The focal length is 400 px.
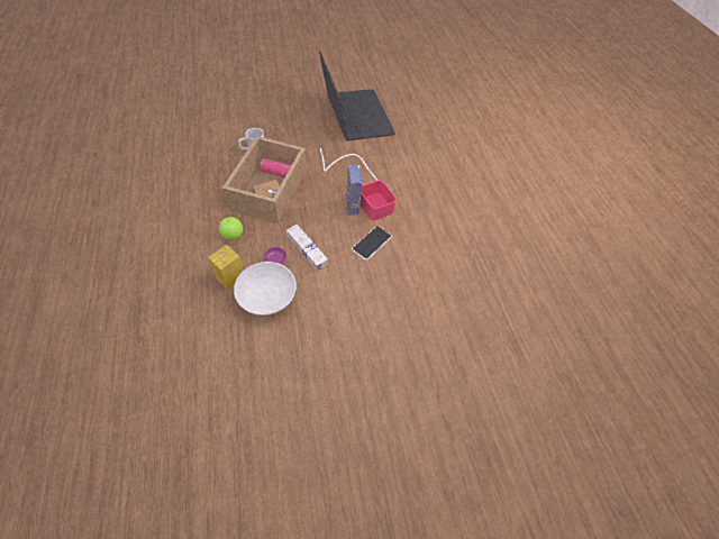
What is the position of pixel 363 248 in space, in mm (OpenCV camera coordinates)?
(14, -76, 1440)

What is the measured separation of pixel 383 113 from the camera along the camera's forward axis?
1.878 metres

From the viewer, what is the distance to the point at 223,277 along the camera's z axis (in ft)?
4.120

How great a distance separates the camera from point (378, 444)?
109.0 centimetres

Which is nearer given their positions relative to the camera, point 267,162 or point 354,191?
point 354,191

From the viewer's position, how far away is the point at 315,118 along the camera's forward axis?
1.839 meters

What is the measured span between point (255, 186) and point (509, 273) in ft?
3.316

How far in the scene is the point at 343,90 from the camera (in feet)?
6.485

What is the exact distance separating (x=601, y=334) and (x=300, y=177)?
1.234 meters

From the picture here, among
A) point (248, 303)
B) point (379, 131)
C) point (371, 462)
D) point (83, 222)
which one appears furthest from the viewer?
point (379, 131)

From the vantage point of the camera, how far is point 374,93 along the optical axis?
1.962 m

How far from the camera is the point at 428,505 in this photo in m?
1.018

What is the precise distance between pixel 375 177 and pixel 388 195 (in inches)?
5.47

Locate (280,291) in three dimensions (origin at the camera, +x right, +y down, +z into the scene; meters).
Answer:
(-0.265, 0.073, 1.321)

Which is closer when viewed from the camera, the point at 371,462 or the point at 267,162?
the point at 371,462

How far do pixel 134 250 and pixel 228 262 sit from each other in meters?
0.403

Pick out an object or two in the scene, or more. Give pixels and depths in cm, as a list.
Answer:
- phone (371, 243): 145.7 cm
- box (307, 247): 139.0 cm

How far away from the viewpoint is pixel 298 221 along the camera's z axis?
1496 millimetres
